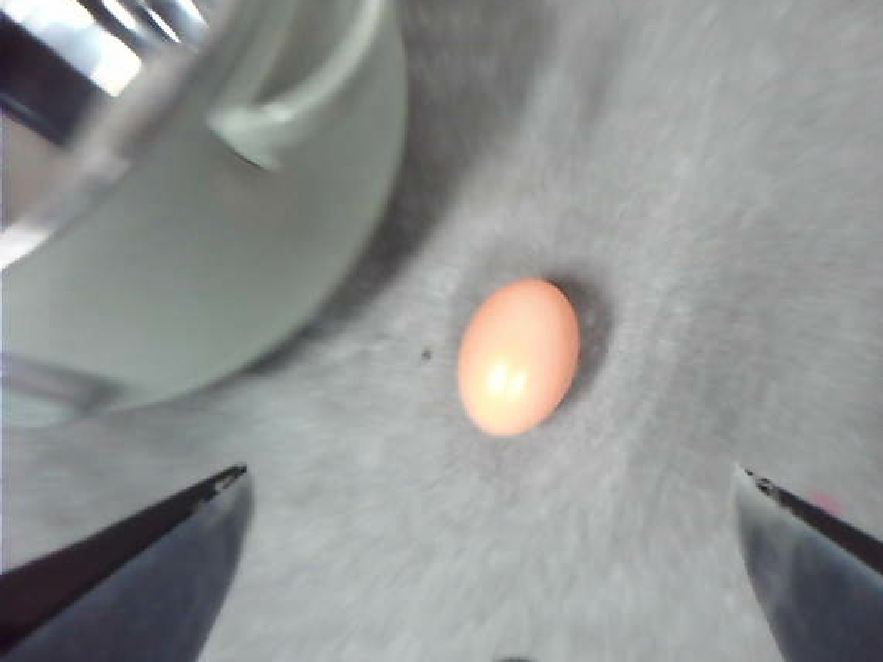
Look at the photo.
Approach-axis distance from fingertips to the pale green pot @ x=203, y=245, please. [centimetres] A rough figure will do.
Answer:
Around 11cm.
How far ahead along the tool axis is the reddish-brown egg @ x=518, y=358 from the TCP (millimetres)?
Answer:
Around 120mm.
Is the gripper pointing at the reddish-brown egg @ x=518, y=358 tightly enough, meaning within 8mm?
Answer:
No.
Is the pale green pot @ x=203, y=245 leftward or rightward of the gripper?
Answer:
Left.
